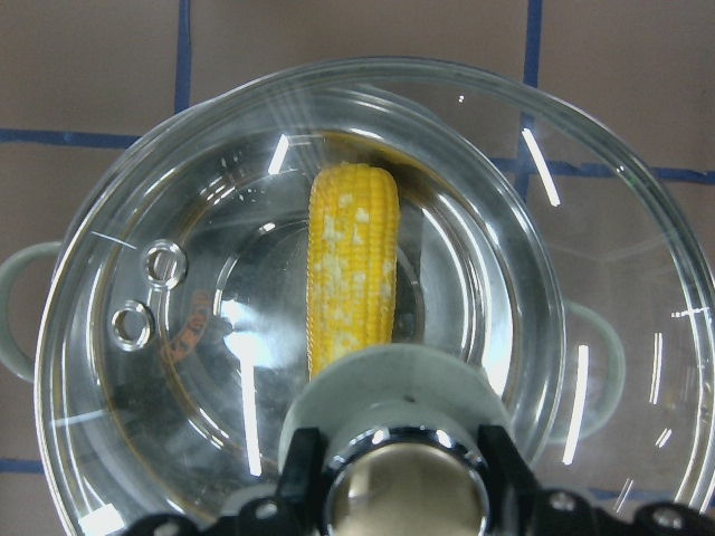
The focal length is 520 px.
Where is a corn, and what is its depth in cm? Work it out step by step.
Pixel: (353, 220)
Edge pixels: (309, 269), (395, 271)
Apparent size = √((395 − 309)² + (271 − 269)²) = 86 px
Actual size ≈ 4.8 cm
Distance = focal length × actual size / apparent size = 520 × 4.8 / 86 = 29.0 cm
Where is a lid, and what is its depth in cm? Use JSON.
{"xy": [570, 284], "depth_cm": 37.0}
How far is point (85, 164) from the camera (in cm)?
36.1
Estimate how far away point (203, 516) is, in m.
0.235
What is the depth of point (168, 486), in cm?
23.2
